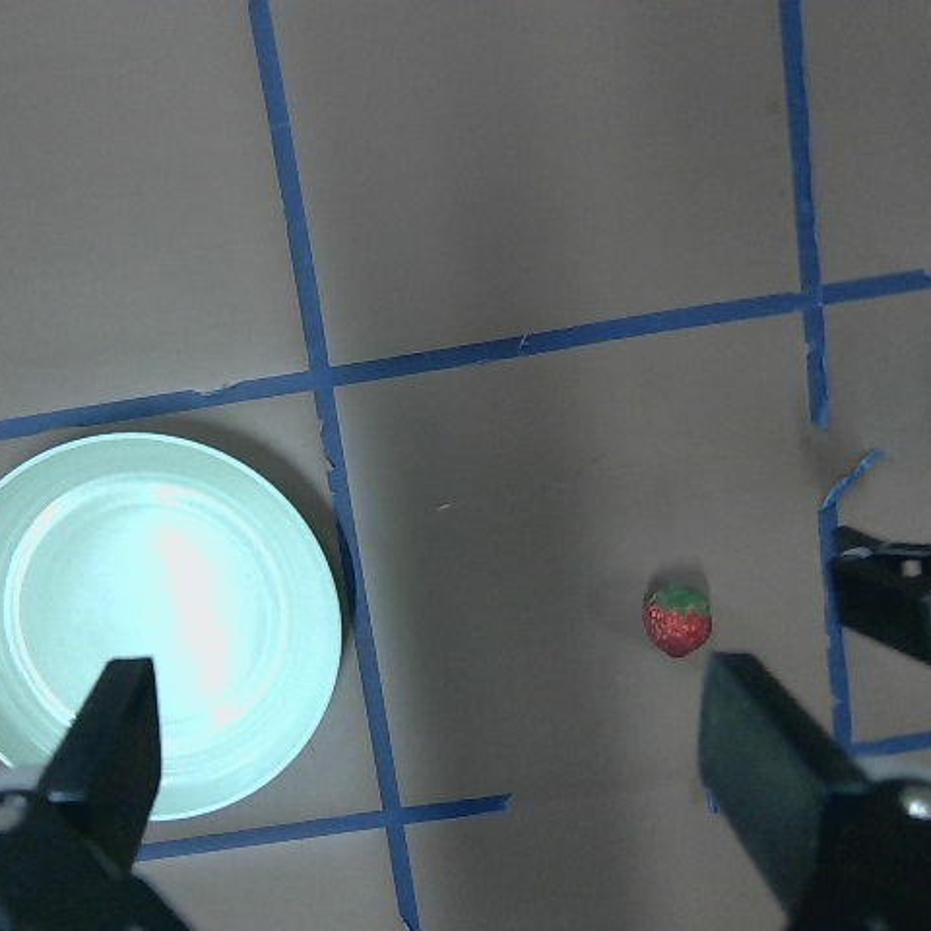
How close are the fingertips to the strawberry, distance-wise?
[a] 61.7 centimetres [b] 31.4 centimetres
[b] 31.4 centimetres

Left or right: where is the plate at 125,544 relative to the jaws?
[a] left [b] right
[a] left

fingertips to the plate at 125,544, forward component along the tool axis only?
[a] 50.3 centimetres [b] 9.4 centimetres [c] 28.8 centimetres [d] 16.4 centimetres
[c] 28.8 centimetres

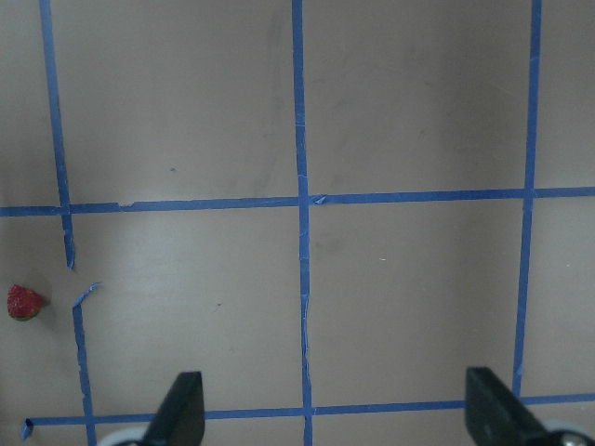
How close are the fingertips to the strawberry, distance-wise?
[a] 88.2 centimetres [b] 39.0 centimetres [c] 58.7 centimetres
[b] 39.0 centimetres

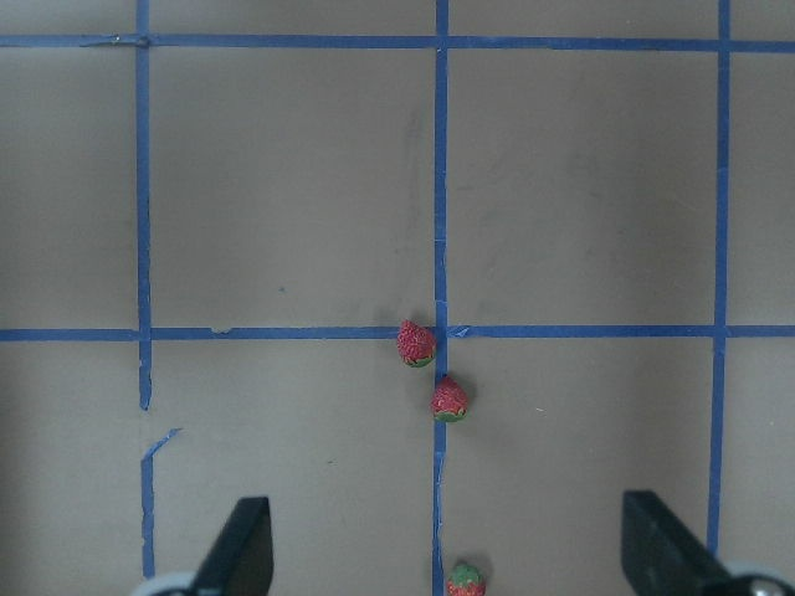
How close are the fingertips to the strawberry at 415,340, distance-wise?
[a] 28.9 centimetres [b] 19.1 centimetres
[a] 28.9 centimetres

